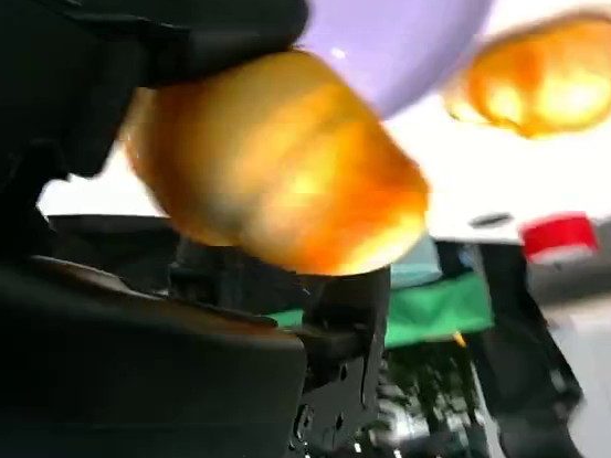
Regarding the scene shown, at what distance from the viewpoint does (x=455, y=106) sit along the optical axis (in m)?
0.284

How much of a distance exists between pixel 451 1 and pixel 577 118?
0.118 metres

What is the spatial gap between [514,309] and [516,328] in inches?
2.04

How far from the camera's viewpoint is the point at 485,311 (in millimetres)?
1008

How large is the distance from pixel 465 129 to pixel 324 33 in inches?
6.43

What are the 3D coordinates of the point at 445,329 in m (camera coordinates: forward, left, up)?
(0.993, -0.325, -0.233)

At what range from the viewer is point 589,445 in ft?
5.213

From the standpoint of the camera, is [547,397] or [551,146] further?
[547,397]

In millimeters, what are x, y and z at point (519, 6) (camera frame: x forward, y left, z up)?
(223, -112, 117)

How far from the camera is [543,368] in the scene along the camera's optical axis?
3.741 feet

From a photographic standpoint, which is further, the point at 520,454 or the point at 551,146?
the point at 520,454

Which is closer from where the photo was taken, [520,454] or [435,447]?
[520,454]

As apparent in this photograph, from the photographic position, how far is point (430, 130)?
1.094 feet

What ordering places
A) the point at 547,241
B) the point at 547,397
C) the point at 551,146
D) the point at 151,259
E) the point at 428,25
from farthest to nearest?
the point at 547,397
the point at 151,259
the point at 547,241
the point at 551,146
the point at 428,25

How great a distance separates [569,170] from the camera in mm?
429

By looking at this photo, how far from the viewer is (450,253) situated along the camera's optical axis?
100.0cm

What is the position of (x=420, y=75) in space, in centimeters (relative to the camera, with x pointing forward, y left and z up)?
(24.3, -6.5, 8.7)

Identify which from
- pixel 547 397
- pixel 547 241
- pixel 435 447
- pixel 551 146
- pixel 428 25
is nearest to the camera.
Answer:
pixel 428 25

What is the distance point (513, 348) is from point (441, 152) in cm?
99.7

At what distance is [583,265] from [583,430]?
0.675 metres

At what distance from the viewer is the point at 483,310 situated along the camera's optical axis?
100.4 centimetres

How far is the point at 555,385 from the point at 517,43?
1.161 m

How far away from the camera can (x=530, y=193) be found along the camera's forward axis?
48.4 cm
